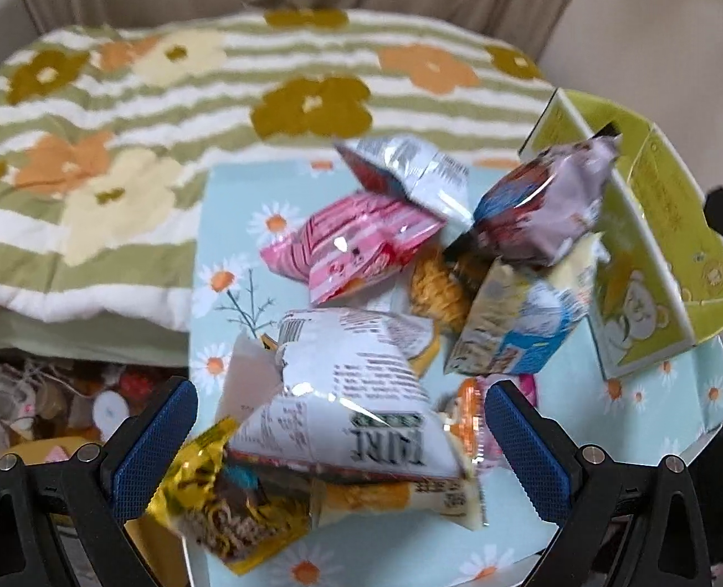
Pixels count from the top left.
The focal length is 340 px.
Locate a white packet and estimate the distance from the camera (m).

(342,394), 0.14 m

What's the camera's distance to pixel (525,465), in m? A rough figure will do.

0.08 m

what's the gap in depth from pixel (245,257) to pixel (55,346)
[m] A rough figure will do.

0.23 m

